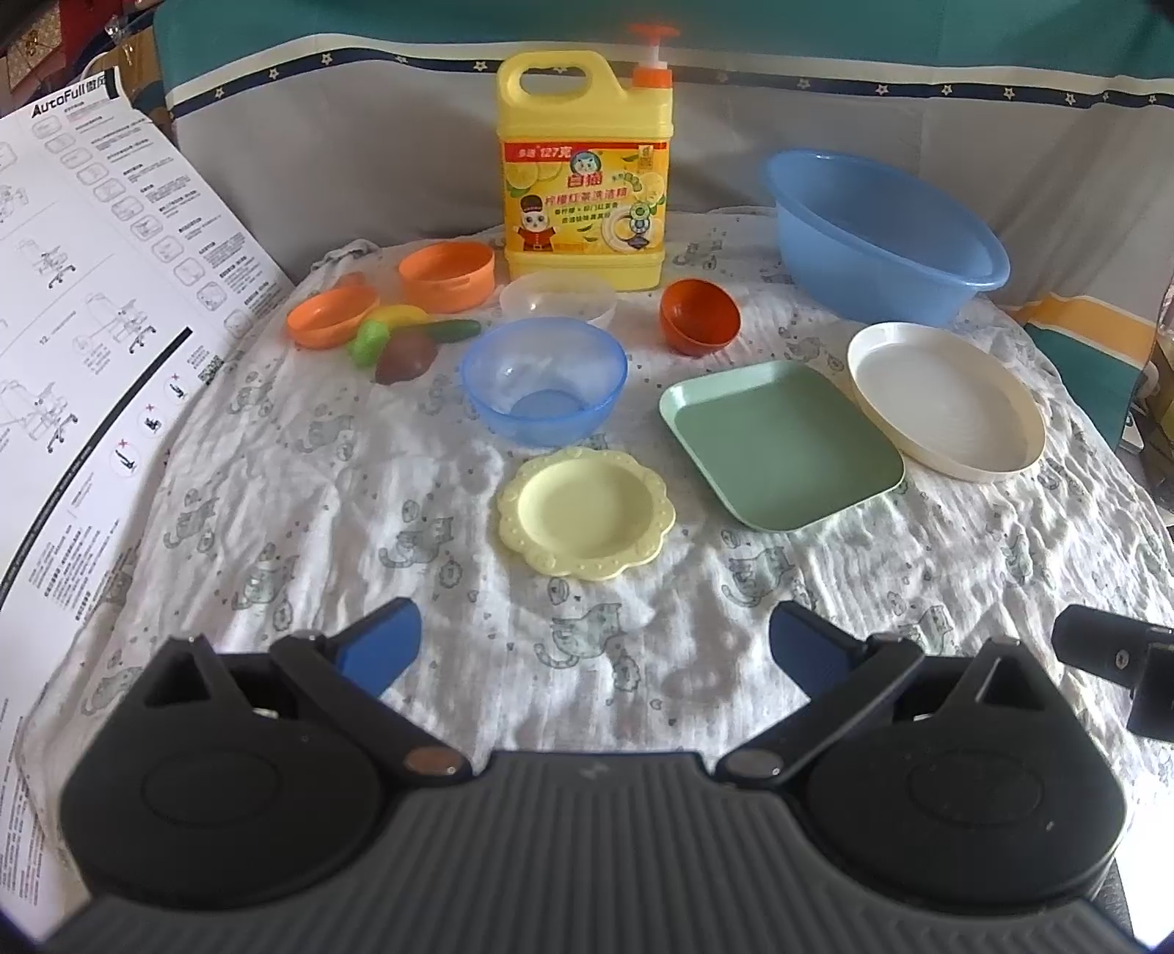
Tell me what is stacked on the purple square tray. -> The square tray is green, and it's empty.
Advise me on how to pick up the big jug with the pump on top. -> Grip it firmly by its molded handle and keep it upright, since it may be heavy with liquid.
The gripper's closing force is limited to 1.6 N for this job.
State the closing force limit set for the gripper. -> 1.6 N
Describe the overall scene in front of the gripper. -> Several plastic bowls, plates and a basin are spread over a wrinkled white cloth printed with cats, along with a few colorful food-like pieces. A large jug with Chinese labeling stands at the back against a fabric backdrop, and a printed instruction sheet lies on the left.
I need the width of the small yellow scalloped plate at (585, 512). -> around 10.2 cm
